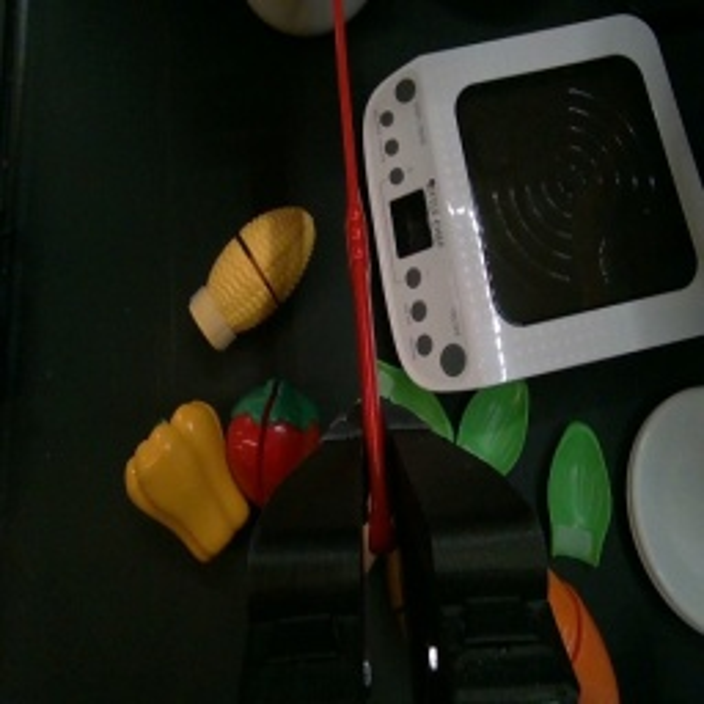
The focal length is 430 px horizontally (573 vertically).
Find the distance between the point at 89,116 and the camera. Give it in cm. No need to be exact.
31 centimetres.

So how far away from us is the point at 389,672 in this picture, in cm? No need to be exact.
23 centimetres.

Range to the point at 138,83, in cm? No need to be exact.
32 centimetres.

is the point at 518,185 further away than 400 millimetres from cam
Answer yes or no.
No.

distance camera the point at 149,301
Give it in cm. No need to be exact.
28 centimetres.

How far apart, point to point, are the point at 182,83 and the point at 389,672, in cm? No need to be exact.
32 centimetres.

